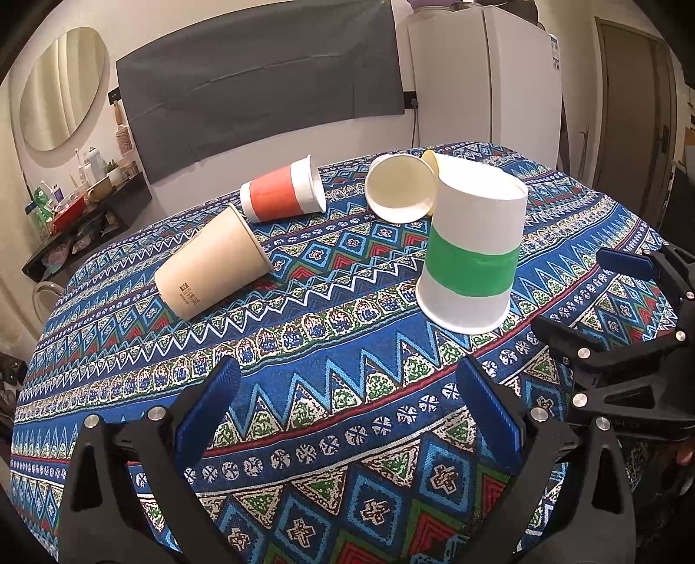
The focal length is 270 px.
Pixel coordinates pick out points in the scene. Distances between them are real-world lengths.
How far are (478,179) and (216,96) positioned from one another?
104.7 centimetres

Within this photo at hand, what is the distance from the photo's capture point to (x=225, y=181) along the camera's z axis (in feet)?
3.15

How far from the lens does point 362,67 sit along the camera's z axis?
2.742 ft

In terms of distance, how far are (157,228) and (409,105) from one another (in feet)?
3.71

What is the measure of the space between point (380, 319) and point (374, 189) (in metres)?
0.14

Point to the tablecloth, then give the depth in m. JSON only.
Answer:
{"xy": [304, 356], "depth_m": 0.164}

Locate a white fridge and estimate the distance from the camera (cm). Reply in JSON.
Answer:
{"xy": [487, 83], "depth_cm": 60.8}

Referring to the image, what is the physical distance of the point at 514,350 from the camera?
5.61 inches

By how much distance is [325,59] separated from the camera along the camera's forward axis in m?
0.78

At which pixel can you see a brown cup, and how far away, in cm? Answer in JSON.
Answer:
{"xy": [213, 265], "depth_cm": 17.7}

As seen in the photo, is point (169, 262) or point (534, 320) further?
point (169, 262)

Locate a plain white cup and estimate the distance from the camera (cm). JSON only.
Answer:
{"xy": [400, 189], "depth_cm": 26.3}

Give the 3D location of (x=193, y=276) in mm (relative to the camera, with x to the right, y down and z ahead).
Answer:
(-112, -5, 173)

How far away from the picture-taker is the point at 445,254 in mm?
143

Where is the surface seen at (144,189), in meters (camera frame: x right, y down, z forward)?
(-0.810, -0.375, 0.801)

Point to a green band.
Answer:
(471, 256)

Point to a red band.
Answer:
(285, 191)

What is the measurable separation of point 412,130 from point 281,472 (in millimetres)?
1313

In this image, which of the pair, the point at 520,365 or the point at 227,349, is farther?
the point at 227,349

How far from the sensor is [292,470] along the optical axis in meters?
0.11

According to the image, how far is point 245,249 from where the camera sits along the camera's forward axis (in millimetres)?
182

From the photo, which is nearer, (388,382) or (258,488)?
(258,488)

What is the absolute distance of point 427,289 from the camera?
0.563 feet
